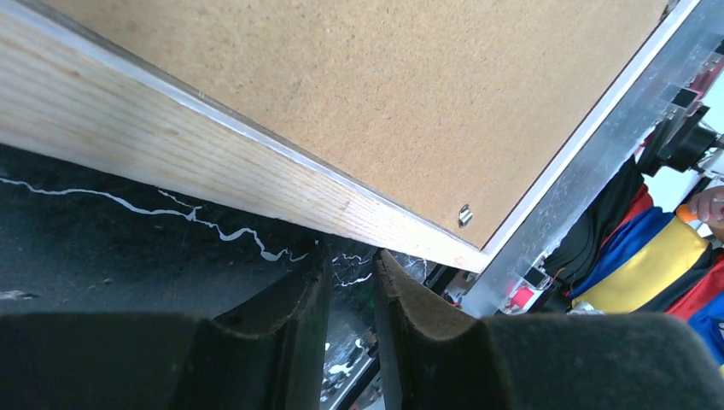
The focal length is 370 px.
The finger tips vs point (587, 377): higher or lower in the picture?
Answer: In the picture, the finger tips appear higher than point (587, 377).
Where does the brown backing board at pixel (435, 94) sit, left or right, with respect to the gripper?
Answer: Right!
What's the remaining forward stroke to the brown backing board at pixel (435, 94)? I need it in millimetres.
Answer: About 27 mm, forward only.
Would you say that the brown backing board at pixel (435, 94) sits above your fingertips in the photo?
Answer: Yes.
